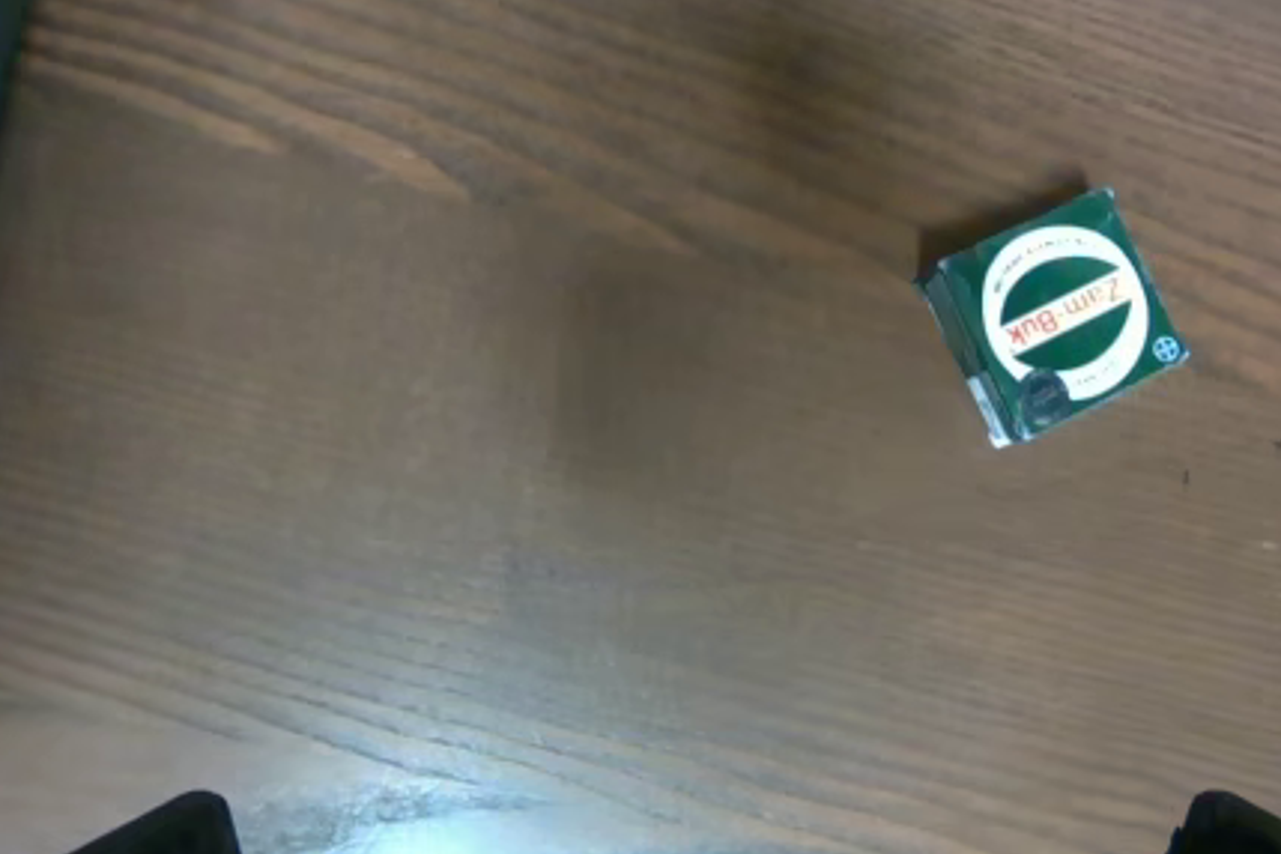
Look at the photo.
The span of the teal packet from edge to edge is 2.6 in.
